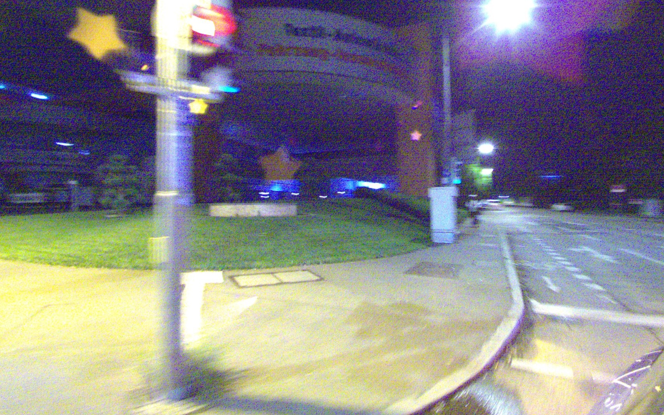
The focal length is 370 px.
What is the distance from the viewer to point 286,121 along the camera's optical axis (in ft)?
150

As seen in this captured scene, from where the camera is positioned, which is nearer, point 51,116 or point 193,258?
point 193,258

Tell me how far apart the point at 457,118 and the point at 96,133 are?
57.4 m

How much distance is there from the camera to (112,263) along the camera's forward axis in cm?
723

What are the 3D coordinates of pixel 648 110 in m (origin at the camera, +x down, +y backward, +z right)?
(-8.76, -35.25, 29.72)

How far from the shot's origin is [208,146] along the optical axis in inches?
1923

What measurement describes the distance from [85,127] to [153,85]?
5341cm

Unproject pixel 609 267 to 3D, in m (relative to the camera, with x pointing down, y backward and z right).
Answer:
(1.30, -8.55, 6.27)

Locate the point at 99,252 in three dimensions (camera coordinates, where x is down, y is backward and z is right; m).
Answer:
(0.94, -8.03, -5.03)

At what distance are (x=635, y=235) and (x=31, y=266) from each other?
20871mm

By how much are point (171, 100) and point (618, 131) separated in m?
58.3

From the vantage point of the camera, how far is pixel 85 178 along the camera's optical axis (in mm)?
64381

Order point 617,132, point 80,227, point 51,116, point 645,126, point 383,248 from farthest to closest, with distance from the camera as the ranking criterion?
1. point 617,132
2. point 51,116
3. point 645,126
4. point 80,227
5. point 383,248

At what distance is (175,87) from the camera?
9.18 feet

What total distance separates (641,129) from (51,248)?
47883 mm

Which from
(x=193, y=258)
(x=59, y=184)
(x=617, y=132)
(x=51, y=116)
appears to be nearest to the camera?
(x=193, y=258)

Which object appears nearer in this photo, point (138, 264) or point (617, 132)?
point (138, 264)

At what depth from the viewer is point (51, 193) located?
59.4 meters

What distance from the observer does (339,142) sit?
60598 mm

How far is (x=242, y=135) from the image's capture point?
53941mm

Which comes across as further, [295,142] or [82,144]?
[295,142]

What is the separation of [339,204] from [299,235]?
1070cm

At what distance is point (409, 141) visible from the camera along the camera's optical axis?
125ft
